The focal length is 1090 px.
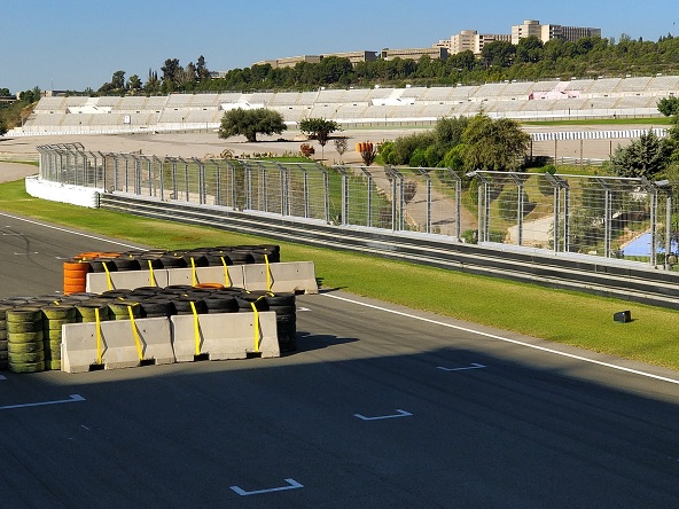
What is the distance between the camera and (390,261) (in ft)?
87.4

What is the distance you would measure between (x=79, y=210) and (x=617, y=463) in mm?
36678

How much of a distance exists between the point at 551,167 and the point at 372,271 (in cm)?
2969

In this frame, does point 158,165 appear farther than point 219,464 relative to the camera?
Yes

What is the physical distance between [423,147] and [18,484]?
61.1 meters

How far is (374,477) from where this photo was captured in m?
9.38

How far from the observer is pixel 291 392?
12.8m

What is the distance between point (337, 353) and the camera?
50.0 feet

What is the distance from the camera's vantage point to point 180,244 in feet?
102

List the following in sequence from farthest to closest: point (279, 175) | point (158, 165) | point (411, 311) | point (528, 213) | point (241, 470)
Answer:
point (158, 165) > point (279, 175) > point (528, 213) > point (411, 311) > point (241, 470)

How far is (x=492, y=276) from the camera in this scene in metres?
23.5

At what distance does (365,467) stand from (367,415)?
1.95 m

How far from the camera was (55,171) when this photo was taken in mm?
50976

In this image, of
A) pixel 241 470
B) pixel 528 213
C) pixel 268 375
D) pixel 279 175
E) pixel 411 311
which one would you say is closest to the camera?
pixel 241 470

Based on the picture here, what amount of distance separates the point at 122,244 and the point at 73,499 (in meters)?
22.6

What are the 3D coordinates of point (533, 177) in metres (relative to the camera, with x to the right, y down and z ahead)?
(4.00, -1.59, 22.42)

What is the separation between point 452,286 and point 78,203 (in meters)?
28.0

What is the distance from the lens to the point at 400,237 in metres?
26.7

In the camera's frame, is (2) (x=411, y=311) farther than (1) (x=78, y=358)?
Yes

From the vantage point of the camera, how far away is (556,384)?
518 inches

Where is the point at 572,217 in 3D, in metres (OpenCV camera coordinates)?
(4.64, -0.74, 21.69)

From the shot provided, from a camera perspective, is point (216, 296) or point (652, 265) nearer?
point (216, 296)

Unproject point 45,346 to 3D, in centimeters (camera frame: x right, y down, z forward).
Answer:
(-380, 119, 1406)
